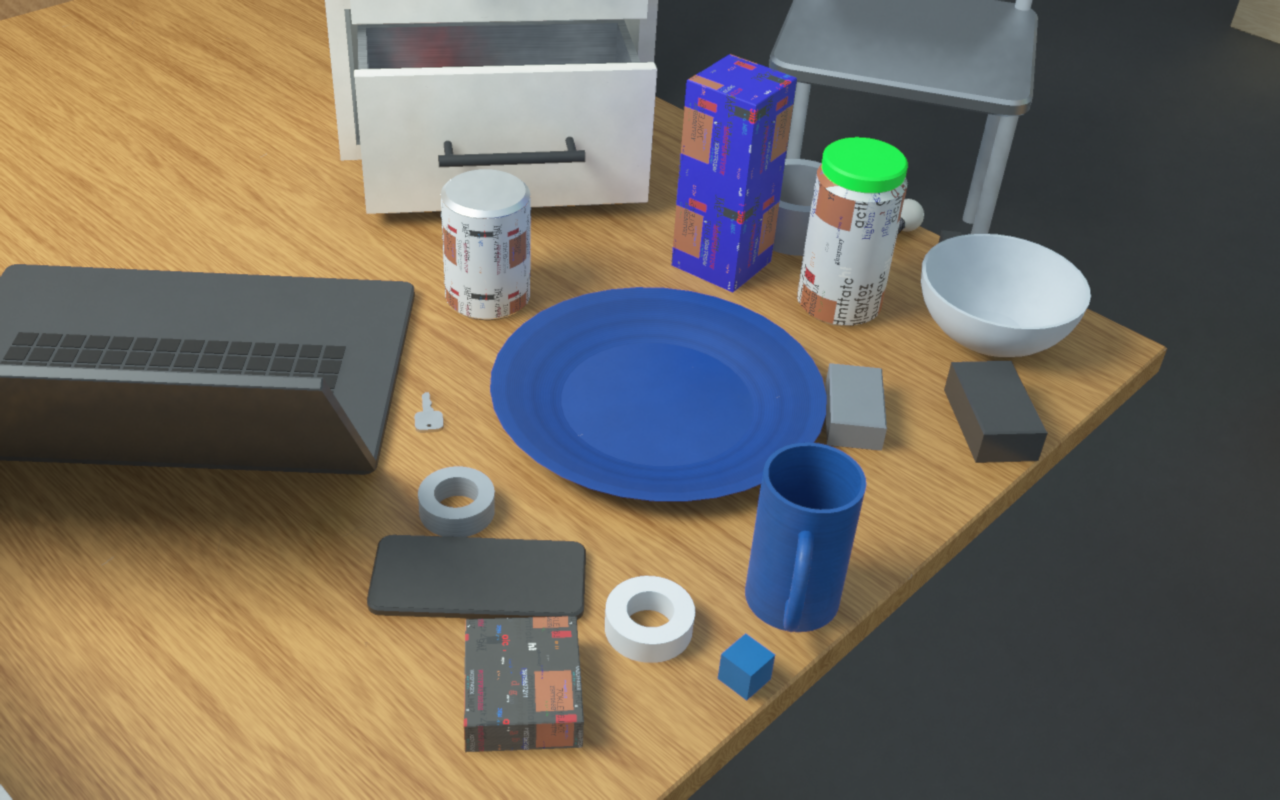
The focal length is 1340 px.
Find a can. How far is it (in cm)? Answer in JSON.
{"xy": [486, 243], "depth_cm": 109.6}
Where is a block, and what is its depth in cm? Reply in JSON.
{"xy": [995, 412], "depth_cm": 104.2}
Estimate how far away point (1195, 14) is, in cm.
366.0
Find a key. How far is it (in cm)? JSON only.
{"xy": [428, 417], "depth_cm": 104.4}
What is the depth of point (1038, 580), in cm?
198.5
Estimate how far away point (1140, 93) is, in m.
3.264
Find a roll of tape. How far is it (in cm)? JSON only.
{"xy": [461, 516], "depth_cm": 94.1}
